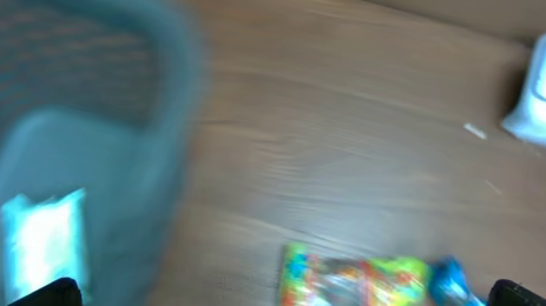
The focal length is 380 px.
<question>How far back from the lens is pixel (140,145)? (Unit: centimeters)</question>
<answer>49.3 cm</answer>
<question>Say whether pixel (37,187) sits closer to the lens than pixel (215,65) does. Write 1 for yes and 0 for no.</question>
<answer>1</answer>
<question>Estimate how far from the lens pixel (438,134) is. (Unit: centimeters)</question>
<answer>55.5 cm</answer>
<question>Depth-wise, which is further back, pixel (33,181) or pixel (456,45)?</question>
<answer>pixel (456,45)</answer>
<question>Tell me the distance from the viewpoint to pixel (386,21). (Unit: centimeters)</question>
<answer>60.3 cm</answer>
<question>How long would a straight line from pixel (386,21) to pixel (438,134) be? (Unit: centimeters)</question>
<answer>19.6 cm</answer>
